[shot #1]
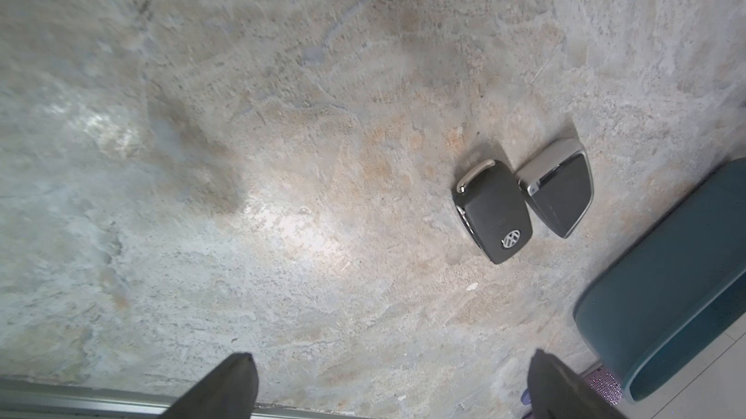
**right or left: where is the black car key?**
right

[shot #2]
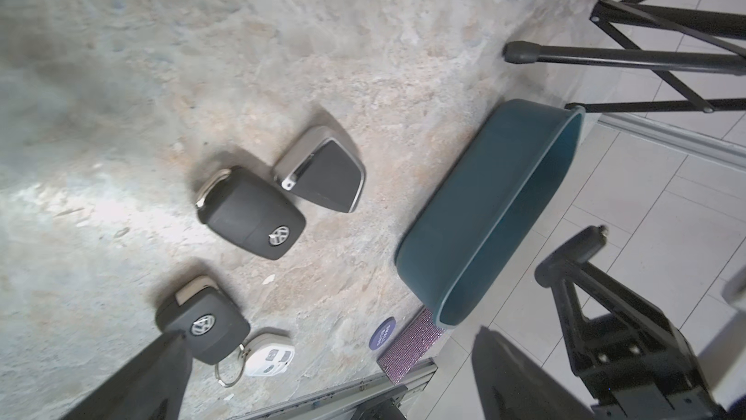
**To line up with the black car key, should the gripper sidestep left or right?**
left

